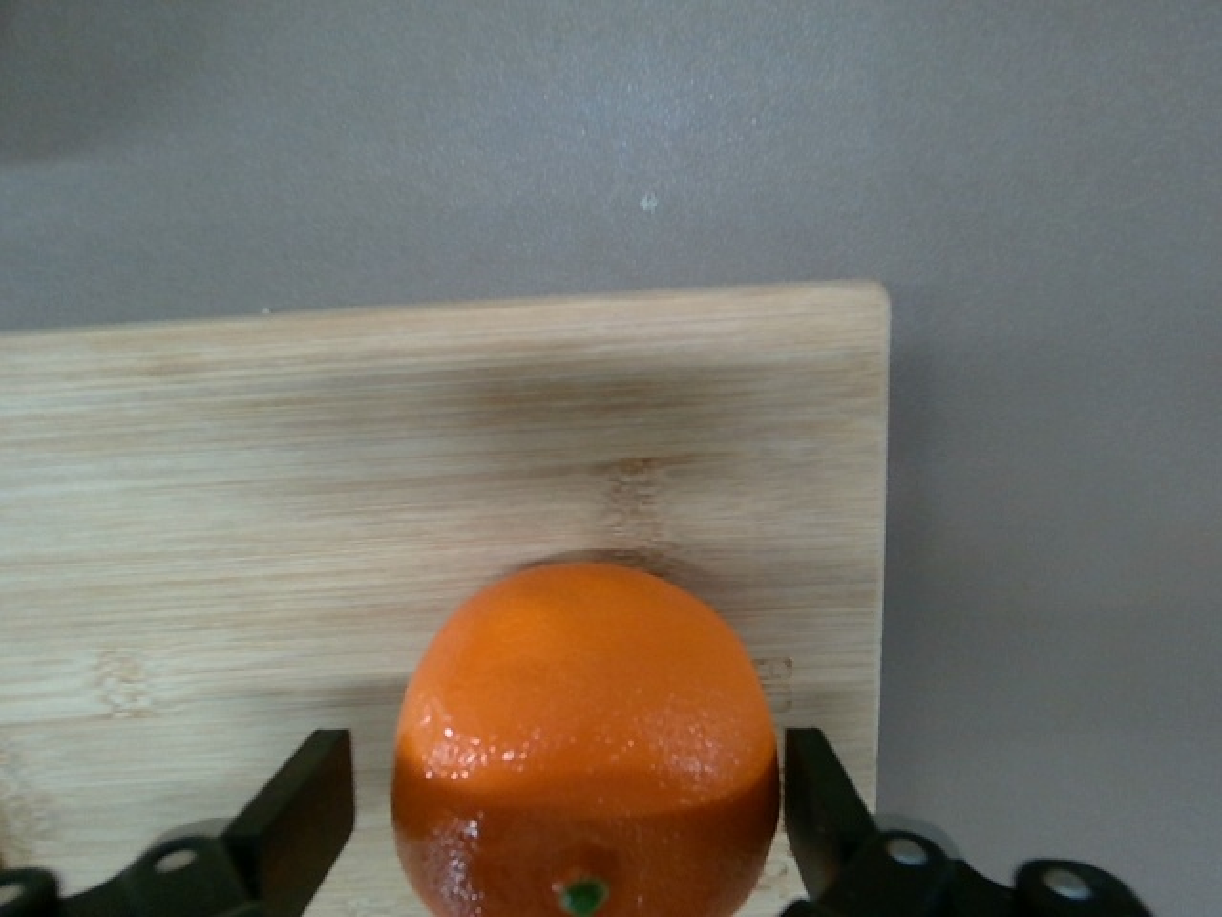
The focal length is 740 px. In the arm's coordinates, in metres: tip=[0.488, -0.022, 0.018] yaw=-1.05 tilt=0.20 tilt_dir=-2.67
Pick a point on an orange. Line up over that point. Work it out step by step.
Orange: pixel (587, 740)
Where the gripper would land: (577, 685)
Gap right in the picture ≈ 0.007 m
Gap up in the picture ≈ 0.030 m (as if seen from straight overhead; perspective puts the point's pixel below the landing spot)
Picture right, in the arm's axes = (cos(yaw), sin(yaw)) = (cos(-1.05), sin(-1.05)) = (0.498, -0.867)
Picture up, in the arm's axes = (-sin(yaw), cos(yaw)) = (0.867, 0.498)
Move = gap right × picture right + gap up × picture up = 0.007 × (0.498, -0.867) + 0.030 × (0.867, 0.498) = (0.029, 0.009) m
New position = tip + move = (0.488, -0.022) + (0.029, 0.009) = (0.517, -0.013) m
Distance to move = √(0.029² + 0.009²) = 0.030 m
Lined up before the move (within 0.02 m)? 0.030 ≥ 0.02, so no
